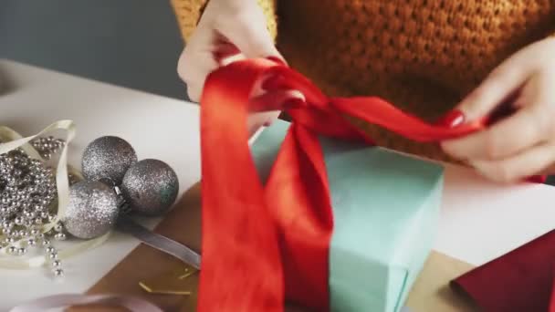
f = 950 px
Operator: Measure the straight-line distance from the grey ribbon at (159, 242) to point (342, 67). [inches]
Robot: 12.5 inches
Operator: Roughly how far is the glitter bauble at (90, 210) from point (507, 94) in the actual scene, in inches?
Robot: 15.3 inches
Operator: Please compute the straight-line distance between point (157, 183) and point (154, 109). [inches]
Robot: 8.0 inches
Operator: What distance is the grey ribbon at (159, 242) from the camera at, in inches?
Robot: 35.0 inches
